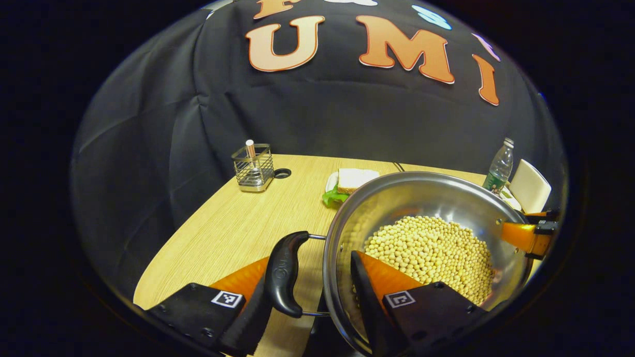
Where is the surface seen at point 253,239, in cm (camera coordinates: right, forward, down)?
(-10.5, 23.8, 11.2)

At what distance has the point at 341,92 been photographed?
0.496 m

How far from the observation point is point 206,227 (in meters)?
0.246

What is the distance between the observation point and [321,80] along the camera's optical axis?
48.2 centimetres

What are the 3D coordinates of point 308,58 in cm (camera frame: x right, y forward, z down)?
(-2.7, 43.1, -47.8)

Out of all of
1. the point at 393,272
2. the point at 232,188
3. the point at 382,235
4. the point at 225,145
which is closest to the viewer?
the point at 393,272

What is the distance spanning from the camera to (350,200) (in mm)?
143

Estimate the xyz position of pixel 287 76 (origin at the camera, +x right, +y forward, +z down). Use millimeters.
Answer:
(-105, 487, -419)

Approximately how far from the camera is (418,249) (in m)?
0.155

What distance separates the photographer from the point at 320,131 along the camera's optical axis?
600 mm

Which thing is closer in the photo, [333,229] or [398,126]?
[333,229]

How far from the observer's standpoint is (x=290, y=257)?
10.7 centimetres

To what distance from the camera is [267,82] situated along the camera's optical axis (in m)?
0.509

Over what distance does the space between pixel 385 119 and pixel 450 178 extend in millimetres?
420

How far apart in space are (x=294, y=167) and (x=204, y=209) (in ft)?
0.944

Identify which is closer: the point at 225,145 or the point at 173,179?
the point at 173,179

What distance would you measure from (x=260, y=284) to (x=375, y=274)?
0.260ft

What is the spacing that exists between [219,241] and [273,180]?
229 millimetres

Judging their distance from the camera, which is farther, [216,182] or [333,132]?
[216,182]

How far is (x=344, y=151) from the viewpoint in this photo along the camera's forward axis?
63.4cm

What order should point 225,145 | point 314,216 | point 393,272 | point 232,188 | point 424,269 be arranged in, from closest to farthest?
point 393,272 < point 424,269 < point 314,216 < point 232,188 < point 225,145

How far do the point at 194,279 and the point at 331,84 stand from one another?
0.673 m

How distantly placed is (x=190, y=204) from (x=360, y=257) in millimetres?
683
